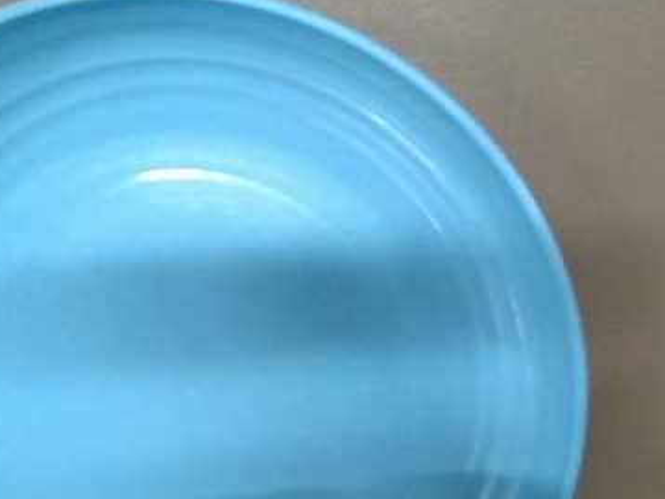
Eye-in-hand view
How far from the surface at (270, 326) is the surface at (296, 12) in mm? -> About 76 mm
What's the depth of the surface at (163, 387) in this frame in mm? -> About 187 mm
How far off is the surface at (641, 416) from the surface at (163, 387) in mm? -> About 131 mm
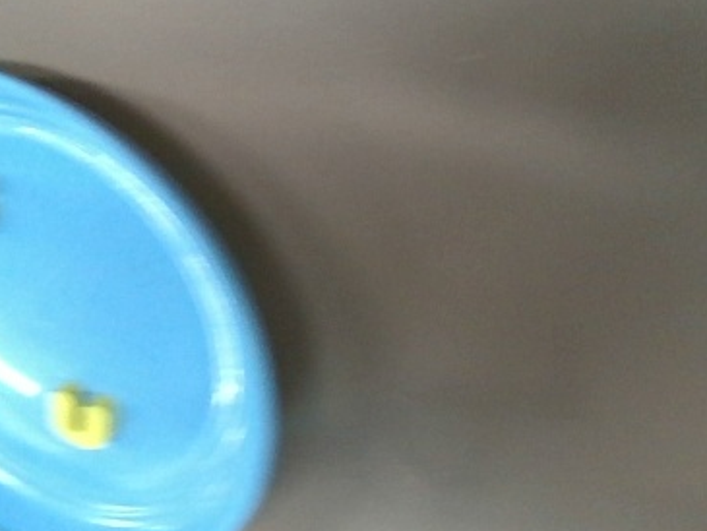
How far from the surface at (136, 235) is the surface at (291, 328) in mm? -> About 56 mm
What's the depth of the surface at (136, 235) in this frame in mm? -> About 228 mm
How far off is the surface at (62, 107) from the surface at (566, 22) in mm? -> About 128 mm
